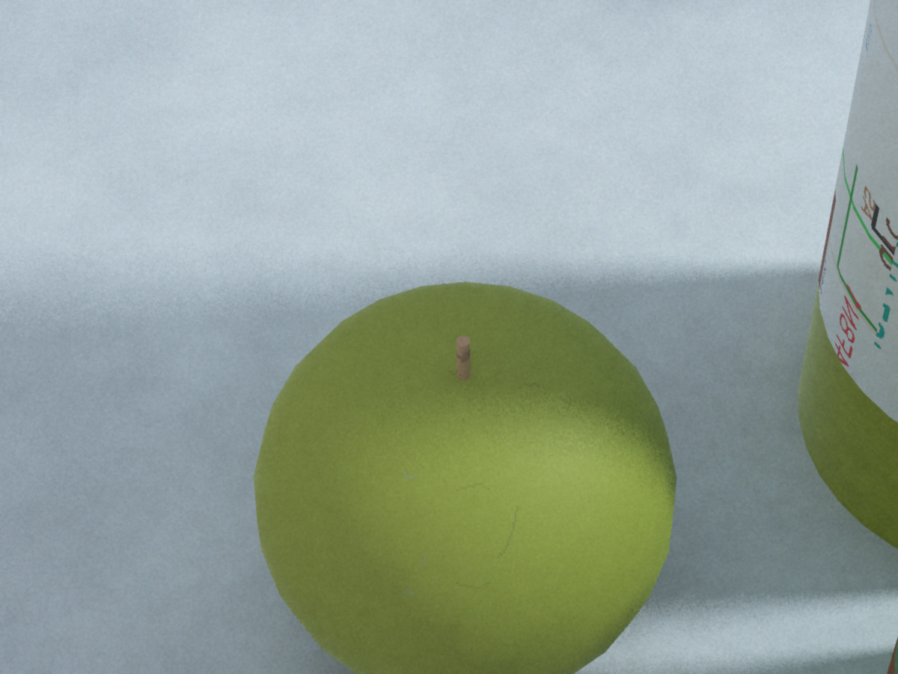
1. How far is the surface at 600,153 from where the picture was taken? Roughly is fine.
0.55 m.
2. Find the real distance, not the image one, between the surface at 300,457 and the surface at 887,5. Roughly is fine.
0.13 m.
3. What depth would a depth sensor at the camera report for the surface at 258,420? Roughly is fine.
0.50 m.
